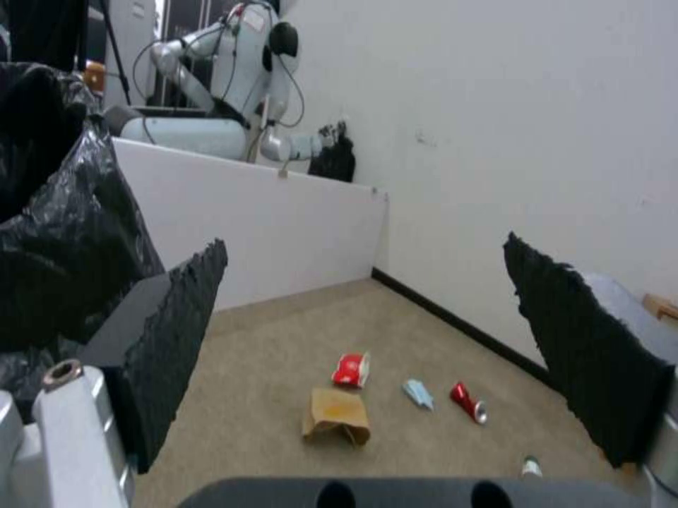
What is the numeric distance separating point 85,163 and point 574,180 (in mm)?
1731

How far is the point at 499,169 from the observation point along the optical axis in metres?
1.658

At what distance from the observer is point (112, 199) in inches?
11.49

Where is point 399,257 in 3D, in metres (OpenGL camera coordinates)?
(0.338, -0.004, -1.955)

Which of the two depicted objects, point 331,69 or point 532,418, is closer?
point 532,418

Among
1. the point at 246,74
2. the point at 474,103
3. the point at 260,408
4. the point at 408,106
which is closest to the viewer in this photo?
the point at 260,408

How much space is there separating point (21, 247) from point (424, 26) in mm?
1985

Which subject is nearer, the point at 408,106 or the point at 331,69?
the point at 408,106

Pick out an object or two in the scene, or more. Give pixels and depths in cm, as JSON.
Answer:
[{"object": "carton", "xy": [352, 369], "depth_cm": 108.2}]

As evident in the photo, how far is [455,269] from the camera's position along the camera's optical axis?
5.840 ft

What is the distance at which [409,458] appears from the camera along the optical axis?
0.904m

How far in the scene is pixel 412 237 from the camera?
1.914m

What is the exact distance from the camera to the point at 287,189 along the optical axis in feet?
4.354

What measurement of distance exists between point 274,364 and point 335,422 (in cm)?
31.1

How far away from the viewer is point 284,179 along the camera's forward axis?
4.293ft

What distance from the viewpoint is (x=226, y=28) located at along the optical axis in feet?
4.990

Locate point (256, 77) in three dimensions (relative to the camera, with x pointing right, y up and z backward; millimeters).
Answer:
(-377, 607, -1547)

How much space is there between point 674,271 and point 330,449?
1.418 metres
